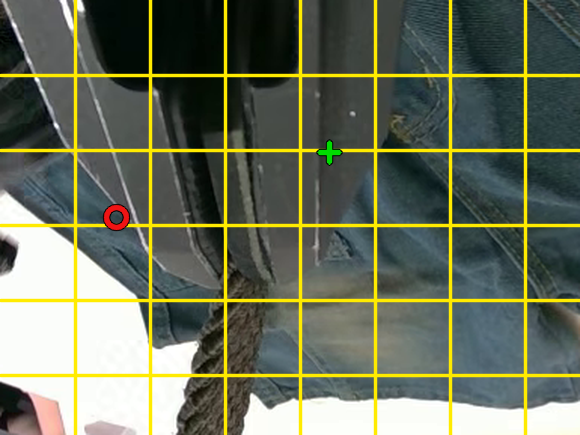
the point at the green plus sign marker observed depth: 6.4 centimeters
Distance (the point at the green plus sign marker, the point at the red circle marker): 30.9 centimeters
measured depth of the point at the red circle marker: 35.4 centimeters
